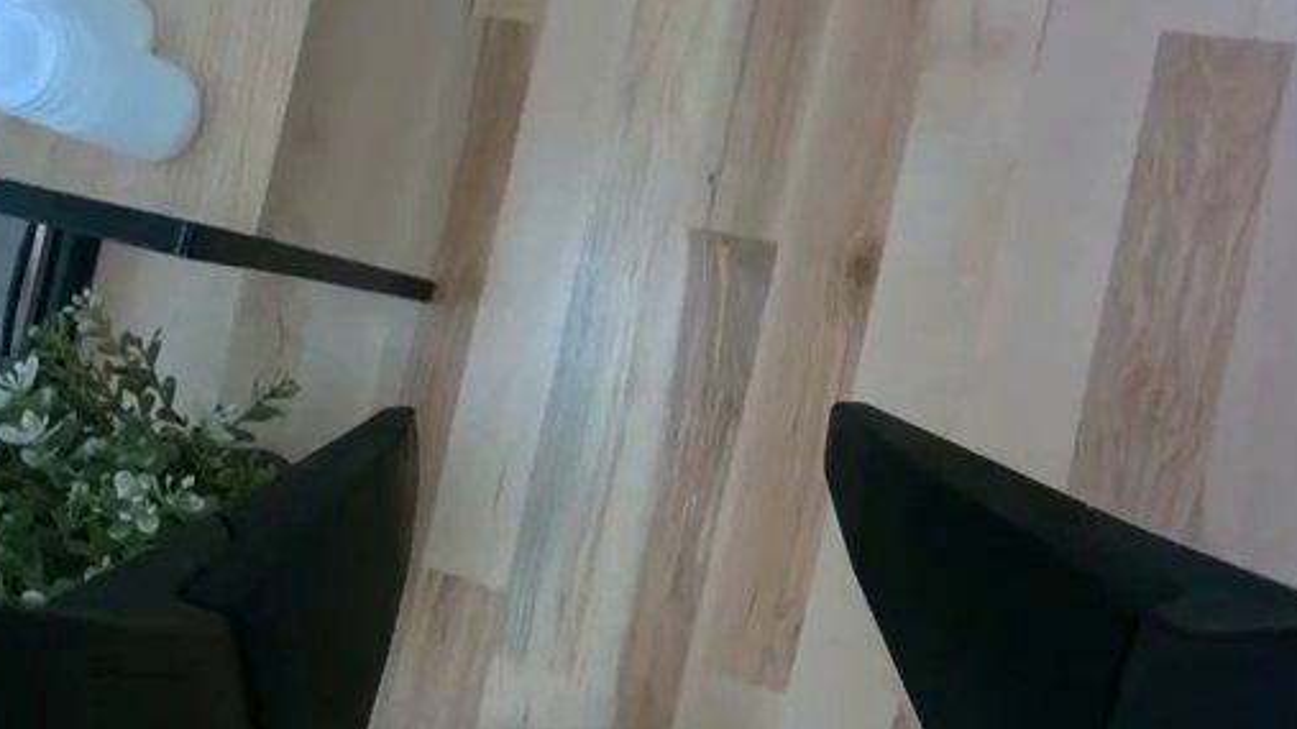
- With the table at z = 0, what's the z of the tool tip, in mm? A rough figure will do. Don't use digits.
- Two hundred sixty-six millimetres.
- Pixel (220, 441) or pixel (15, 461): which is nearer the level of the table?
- Pixel (220, 441).
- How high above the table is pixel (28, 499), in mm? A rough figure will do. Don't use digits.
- One hundred sixty-nine millimetres.
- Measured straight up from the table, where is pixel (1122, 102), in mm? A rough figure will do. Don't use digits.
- Zero millimetres.
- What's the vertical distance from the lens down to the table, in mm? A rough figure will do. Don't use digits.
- Three hundred seventy-six millimetres.
